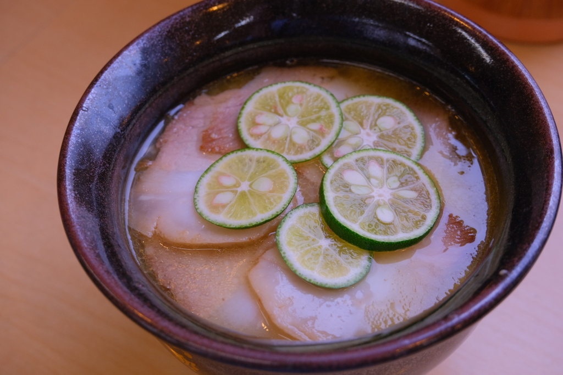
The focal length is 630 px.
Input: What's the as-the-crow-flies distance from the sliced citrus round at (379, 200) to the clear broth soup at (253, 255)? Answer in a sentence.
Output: The actual distance between the sliced citrus round at (379, 200) and the clear broth soup at (253, 255) is close to 1.7in.
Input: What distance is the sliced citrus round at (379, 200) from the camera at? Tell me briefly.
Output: The sliced citrus round at (379, 200) sits 7.9in from the camera.
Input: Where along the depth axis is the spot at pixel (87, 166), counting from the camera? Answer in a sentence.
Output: The camera is separated from the spot at pixel (87, 166) by 7.8in.
